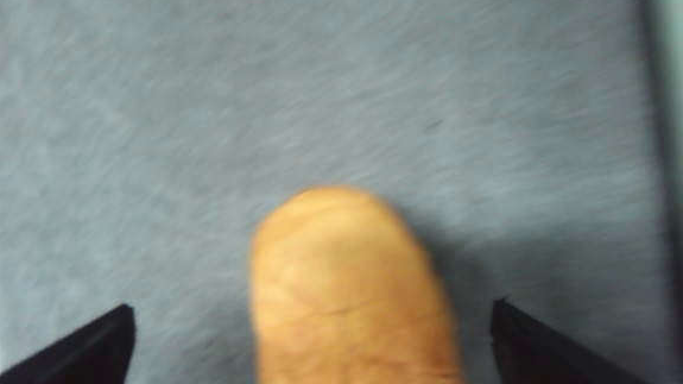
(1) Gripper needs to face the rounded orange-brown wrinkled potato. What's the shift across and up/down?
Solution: 0.4 inches right, 0.5 inches down
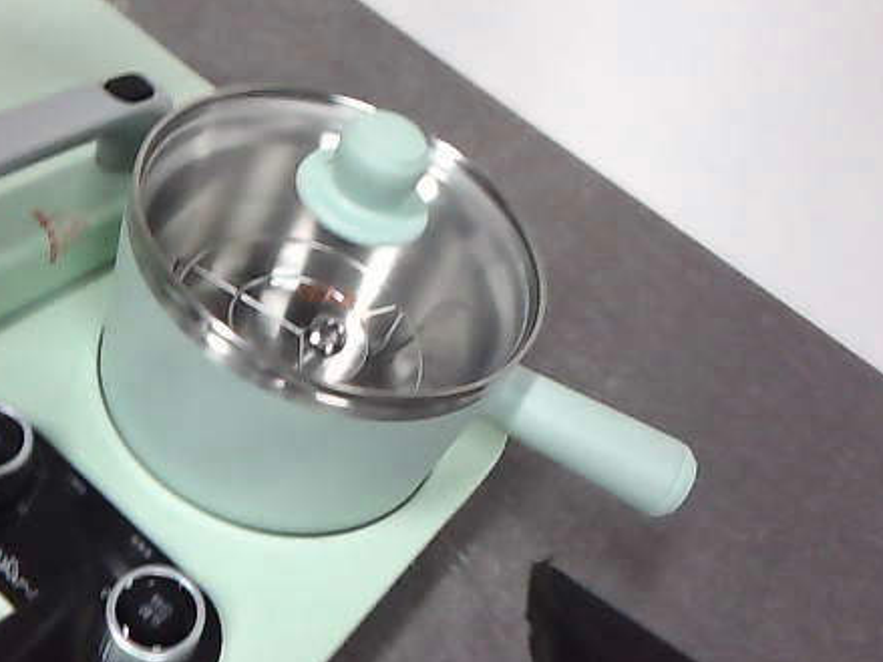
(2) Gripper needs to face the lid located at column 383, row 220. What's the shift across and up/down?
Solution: 0.9 inches right, 0.4 inches up
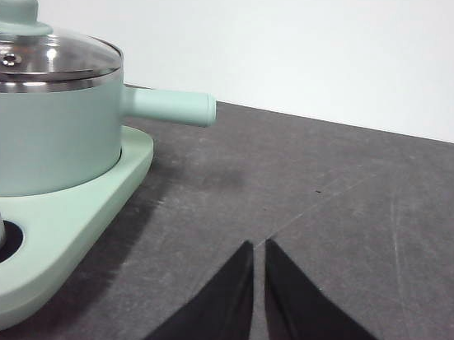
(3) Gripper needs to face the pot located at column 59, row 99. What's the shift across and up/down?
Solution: 5.5 inches left, 0.8 inches up
